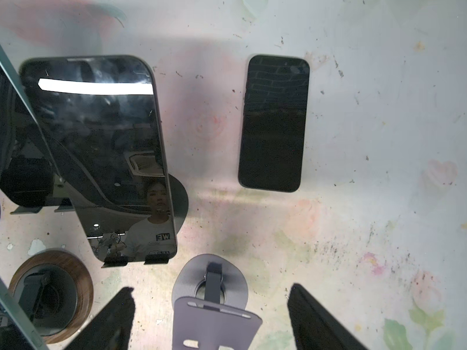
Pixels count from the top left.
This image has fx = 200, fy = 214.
Q: Which way, up or down in the wrist camera picture, should the jaws move so they point straight at the dark phone at 274,111?
(A) up
(B) down
A: A
Q: Is the target, the dark phone at 274,111, left or right of where the fingers are?
(A) right
(B) left
A: A
Q: Along the gripper's pointing direction, how far is the fingertip plane from the dark phone at 274,111?
(A) 26.1 inches
(B) 13.6 inches
(C) 50.0 inches
(D) 7.1 inches
A: D
